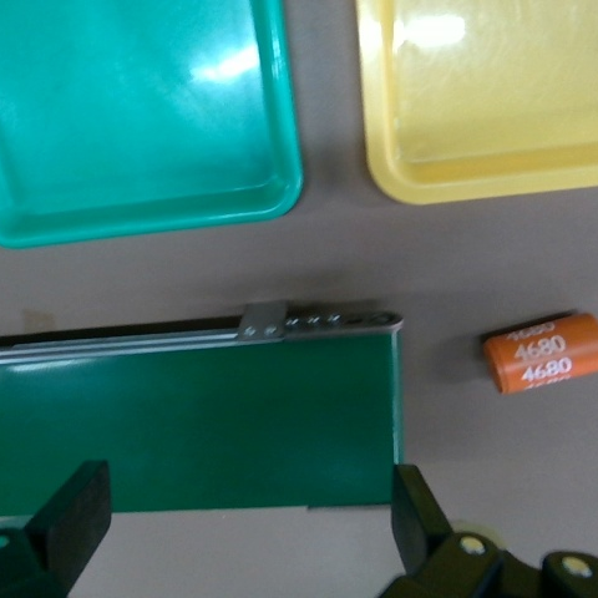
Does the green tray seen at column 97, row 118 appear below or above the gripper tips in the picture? above
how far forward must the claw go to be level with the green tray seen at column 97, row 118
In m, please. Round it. roughly 0.21 m
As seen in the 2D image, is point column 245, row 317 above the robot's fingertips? yes
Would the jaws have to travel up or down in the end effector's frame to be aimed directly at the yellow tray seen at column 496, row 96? up
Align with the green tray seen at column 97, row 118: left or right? left
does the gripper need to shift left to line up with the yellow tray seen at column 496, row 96 no
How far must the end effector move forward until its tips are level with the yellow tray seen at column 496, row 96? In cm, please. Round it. roughly 18 cm
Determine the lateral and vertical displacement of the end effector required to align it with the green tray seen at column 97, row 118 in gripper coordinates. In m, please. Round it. left 0.13 m; up 0.17 m
